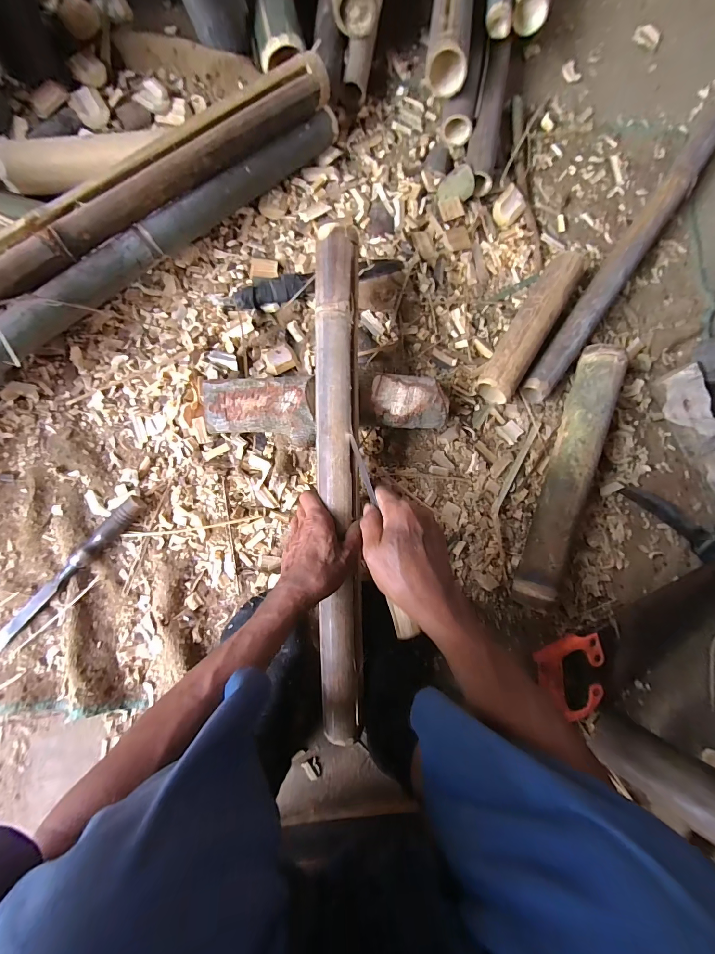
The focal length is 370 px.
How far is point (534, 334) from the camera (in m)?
0.549
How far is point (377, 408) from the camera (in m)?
0.485
